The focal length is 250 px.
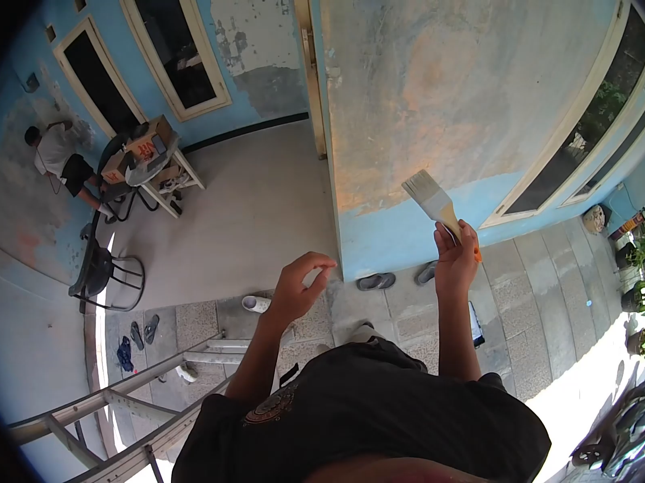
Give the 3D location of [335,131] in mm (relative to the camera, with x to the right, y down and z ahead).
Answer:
(27, -238, 502)

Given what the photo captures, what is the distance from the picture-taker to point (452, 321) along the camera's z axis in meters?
0.388

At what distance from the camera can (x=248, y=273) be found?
1754 millimetres

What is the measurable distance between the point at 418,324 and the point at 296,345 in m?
0.801

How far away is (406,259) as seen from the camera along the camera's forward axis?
4.782ft

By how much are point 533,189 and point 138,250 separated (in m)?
3.362

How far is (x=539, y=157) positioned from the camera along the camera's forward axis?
0.664 metres

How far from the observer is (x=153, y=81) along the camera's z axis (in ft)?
4.769

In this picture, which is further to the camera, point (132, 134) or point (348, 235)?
point (132, 134)

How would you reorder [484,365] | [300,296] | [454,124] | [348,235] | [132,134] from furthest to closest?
[132,134], [484,365], [348,235], [454,124], [300,296]

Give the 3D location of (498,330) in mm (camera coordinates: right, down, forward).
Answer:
(1250, 652, 1361)

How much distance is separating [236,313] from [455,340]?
4.880ft

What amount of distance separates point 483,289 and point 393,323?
726mm

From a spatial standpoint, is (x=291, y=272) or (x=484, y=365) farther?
(x=484, y=365)

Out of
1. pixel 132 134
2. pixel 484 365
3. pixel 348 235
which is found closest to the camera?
pixel 348 235

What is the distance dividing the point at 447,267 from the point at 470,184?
0.586 meters

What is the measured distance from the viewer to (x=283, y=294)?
0.403 meters

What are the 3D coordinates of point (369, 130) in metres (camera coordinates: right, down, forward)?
(0.104, -0.252, 0.514)

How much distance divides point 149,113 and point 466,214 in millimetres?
2598

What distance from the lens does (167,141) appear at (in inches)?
59.68

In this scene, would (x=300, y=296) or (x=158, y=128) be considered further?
(x=158, y=128)

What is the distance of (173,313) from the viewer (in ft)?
5.266

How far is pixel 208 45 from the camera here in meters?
1.395
